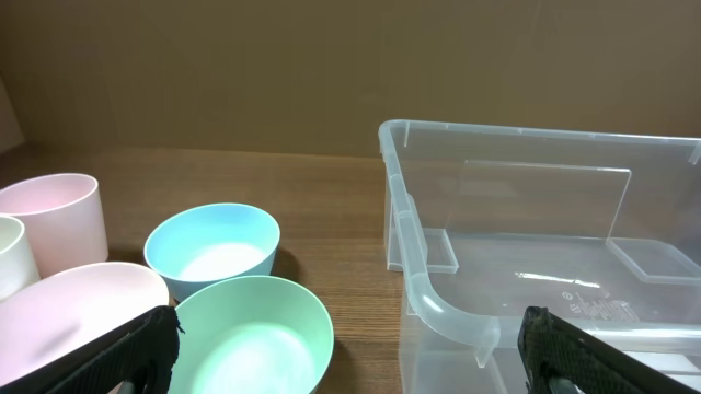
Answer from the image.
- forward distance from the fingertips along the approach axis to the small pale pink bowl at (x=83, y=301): 14.9 centimetres
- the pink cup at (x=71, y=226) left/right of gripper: left
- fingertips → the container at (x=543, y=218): 39.7 centimetres
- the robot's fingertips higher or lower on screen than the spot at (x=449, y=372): higher
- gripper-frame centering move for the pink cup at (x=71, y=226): left: 24.1 centimetres, then down: 8.4 centimetres
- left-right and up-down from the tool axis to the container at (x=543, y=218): right: 22.8 centimetres, then down: 13.4 centimetres
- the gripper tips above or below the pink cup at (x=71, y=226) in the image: below
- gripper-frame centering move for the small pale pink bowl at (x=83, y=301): left: 21.8 centimetres, then down: 13.0 centimetres
